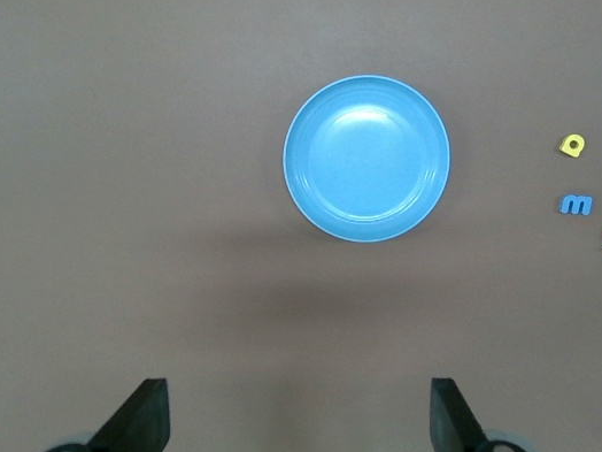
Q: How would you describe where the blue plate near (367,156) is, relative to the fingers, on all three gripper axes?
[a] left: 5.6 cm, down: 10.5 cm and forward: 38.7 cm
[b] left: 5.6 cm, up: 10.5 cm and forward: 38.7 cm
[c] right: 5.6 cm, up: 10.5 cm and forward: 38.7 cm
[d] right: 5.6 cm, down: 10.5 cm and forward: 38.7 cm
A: [c]
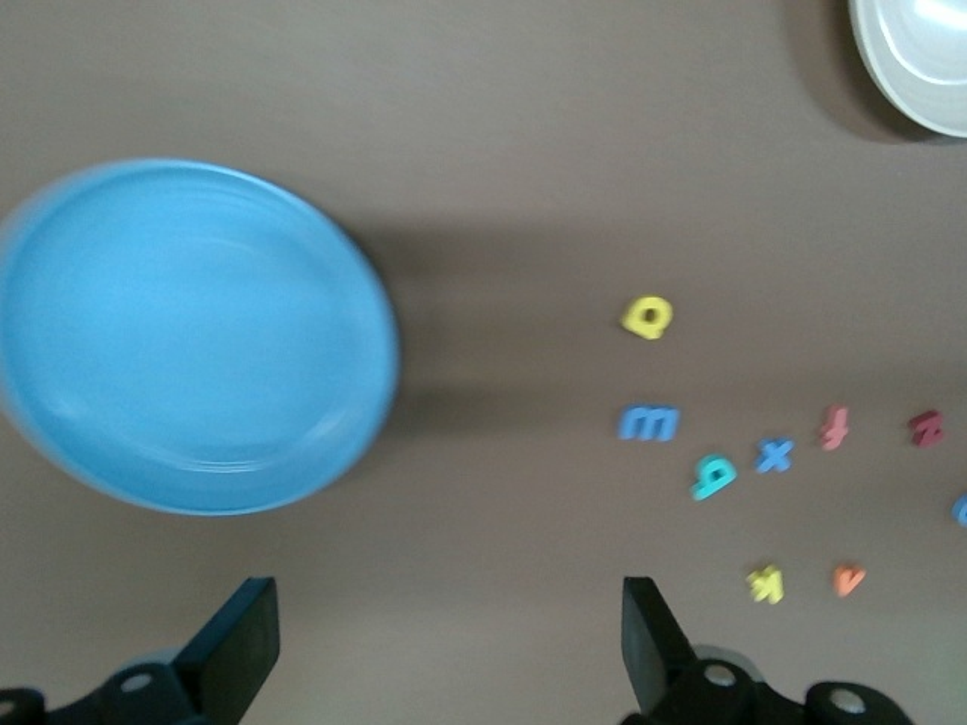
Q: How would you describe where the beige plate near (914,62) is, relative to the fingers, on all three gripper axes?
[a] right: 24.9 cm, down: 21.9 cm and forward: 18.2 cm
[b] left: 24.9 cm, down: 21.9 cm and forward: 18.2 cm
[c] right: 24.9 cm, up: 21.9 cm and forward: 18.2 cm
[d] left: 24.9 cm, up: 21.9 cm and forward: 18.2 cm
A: [c]
